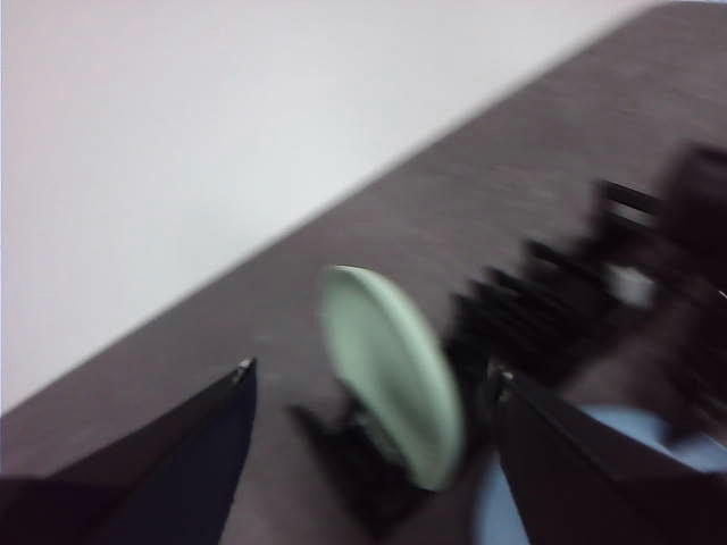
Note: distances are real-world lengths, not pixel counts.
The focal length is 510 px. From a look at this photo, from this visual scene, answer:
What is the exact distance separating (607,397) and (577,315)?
0.077m

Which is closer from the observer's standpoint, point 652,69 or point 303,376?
point 303,376

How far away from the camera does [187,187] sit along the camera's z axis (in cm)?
72.6

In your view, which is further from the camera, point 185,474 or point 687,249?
point 687,249

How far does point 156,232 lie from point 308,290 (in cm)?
23.4

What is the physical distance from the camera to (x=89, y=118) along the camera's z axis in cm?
63.4

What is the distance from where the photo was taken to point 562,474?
0.297 feet

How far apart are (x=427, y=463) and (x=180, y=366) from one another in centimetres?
39.5

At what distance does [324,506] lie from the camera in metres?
0.479

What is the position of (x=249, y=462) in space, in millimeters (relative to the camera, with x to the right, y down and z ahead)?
(-129, 199, 544)

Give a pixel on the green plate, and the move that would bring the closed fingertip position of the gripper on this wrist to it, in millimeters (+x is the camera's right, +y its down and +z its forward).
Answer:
(392, 376), offset (18, 66, 330)

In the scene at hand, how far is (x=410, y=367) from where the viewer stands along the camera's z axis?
0.426 m

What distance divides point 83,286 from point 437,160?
556 millimetres

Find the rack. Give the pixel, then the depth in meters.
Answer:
(545, 308), 0.460 meters

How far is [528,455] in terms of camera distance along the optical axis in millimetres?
105

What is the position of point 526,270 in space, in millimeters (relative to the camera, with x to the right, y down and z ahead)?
(165, -3, 551)

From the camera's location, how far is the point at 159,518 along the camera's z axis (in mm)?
82

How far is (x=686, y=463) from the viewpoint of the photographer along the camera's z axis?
38.0 centimetres

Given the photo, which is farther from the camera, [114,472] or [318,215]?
[318,215]
